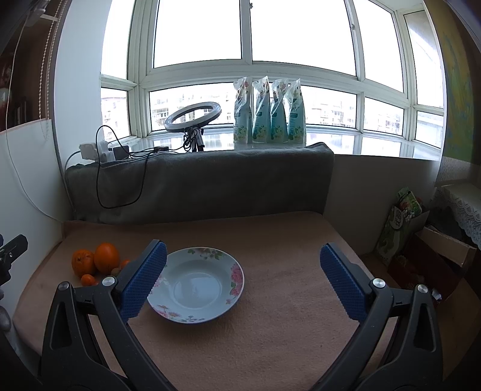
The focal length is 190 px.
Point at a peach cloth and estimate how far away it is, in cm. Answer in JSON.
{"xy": [288, 327], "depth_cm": 21.8}
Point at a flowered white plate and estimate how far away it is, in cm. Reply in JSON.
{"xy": [199, 284], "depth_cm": 30.7}
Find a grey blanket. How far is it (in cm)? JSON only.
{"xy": [249, 182], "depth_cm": 46.0}
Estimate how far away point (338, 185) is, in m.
0.495
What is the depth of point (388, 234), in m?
0.561
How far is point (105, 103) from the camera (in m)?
0.706
